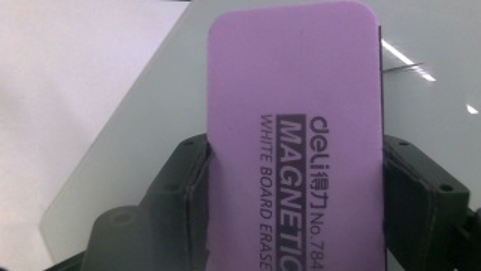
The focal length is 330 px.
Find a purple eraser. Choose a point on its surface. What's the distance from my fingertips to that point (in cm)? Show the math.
Where the fingertips would meet: pixel (288, 158), depth ≈ 11.2 cm
Purple eraser: pixel (296, 268), depth ≈ 8.4 cm
Forward = object depth − fingertip depth = 8.4 − 11.2 = -2.8 cm
Right of the fingertips ≈ 0.0 cm
Down from the fingertips ≈ 2.7 cm
Straight-line distance = √(forward² + right² + down²) = √((-2.8)² + 0.0² + 2.7²) = 3.9 cm
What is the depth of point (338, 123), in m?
0.084
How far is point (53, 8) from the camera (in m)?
0.362
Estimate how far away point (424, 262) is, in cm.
7.2
